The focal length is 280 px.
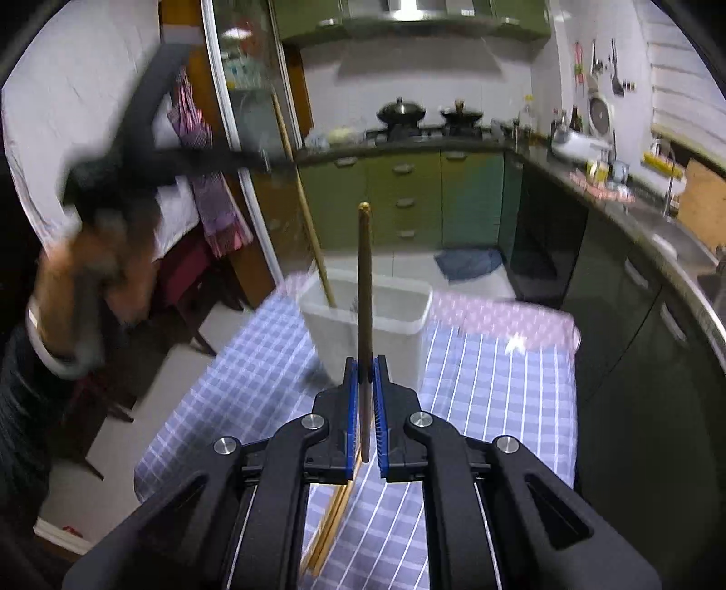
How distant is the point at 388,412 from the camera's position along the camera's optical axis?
3.39 inches

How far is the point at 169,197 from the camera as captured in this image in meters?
0.967

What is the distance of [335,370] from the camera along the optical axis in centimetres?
37.5

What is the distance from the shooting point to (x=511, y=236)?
1.483m

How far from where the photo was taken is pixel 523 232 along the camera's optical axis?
1281 mm

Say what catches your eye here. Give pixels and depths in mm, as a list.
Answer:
- blue checked cloth [490, 399]: 337 mm
- chair [190, 277]: 1292 mm
- basket [397, 348]: 281 mm

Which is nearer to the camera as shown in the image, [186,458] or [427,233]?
[186,458]

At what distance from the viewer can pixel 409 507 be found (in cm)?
24.9

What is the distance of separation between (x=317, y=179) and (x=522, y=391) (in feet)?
5.363

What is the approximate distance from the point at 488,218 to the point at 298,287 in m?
1.522

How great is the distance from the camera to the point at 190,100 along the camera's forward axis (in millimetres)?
831

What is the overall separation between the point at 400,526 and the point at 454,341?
286mm

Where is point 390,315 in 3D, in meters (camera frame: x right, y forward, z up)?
(0.036, 0.329, -0.019)

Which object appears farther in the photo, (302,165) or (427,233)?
(427,233)

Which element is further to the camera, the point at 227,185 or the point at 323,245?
the point at 323,245

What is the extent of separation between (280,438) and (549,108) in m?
2.213

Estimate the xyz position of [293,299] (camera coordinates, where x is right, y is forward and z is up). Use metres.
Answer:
(-0.140, 0.574, 0.001)

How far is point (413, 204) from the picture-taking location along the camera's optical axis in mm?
1668
